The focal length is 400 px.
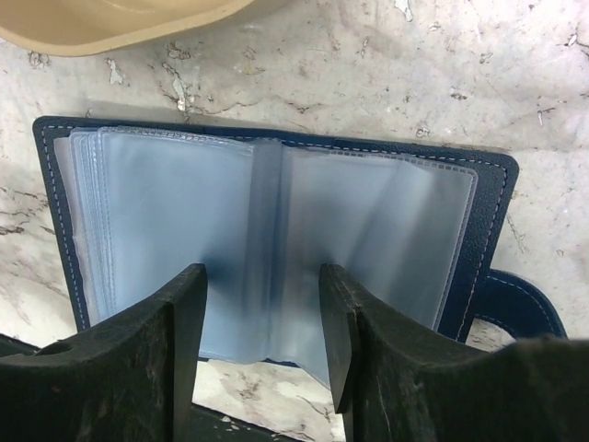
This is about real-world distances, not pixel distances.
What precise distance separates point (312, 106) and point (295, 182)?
0.026m

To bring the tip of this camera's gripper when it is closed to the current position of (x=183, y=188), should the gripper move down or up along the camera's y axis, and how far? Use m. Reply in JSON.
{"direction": "up", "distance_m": 0.031}

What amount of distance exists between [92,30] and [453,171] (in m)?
0.116

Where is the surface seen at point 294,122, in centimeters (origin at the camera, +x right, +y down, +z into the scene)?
(0.0, -3.3, 13.4)

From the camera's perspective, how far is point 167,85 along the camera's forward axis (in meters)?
0.135

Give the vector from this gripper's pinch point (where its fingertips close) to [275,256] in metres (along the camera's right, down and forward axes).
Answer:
(0.004, -0.006, 0.004)

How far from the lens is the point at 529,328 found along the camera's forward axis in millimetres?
153

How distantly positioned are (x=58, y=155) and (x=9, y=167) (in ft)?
0.110

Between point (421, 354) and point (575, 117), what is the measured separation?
9.7 centimetres

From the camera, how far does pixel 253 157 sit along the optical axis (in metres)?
0.133

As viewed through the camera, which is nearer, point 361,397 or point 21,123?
point 361,397

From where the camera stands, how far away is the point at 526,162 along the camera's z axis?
12.8 centimetres

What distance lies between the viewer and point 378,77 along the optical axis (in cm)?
12.4

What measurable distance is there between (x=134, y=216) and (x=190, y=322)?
0.050 m

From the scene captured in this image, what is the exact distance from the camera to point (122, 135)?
0.133 m

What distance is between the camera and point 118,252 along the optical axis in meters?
0.152

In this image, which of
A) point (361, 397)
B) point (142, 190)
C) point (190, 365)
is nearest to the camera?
point (361, 397)

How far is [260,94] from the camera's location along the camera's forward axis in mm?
131

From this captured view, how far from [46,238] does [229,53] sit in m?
0.116

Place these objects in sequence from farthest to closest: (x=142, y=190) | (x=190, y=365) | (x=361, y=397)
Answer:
(x=142, y=190), (x=190, y=365), (x=361, y=397)

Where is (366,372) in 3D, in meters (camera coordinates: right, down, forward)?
(0.015, 0.032, 0.083)

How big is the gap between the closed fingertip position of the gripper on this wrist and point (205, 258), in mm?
23

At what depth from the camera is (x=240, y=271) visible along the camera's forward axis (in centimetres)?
15.3

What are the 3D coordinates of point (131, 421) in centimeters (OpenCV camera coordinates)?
(-3.0, 3.7, 7.2)

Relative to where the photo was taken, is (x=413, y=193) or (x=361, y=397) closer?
(x=361, y=397)

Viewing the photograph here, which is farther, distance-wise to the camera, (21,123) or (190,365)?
(21,123)

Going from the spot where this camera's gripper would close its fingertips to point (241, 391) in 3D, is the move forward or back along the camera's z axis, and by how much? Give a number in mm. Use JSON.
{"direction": "forward", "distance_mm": 43}
